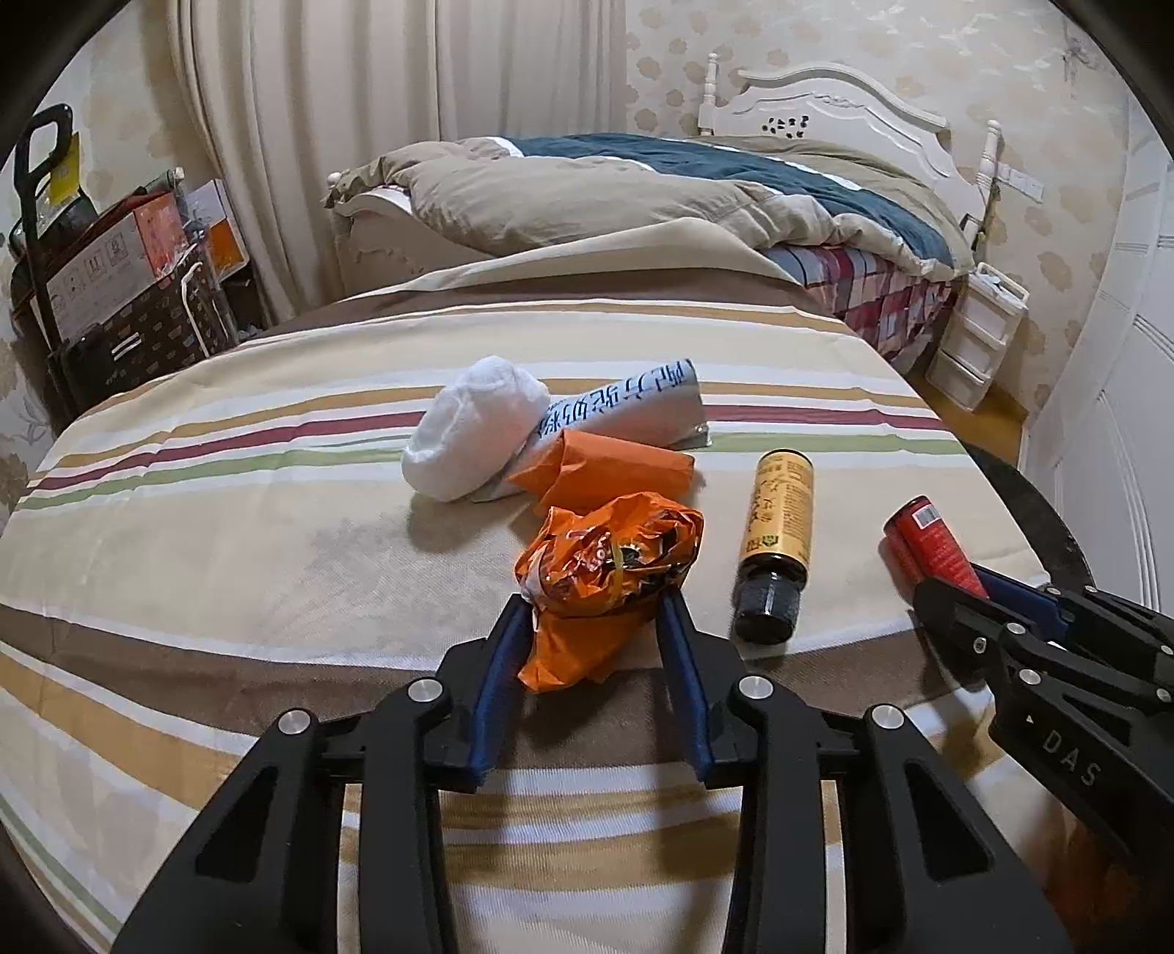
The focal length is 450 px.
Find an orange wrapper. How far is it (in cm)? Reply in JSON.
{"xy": [593, 574], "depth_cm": 10.1}
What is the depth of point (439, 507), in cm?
16.2
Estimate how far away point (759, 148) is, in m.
1.49
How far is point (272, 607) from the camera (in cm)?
12.9
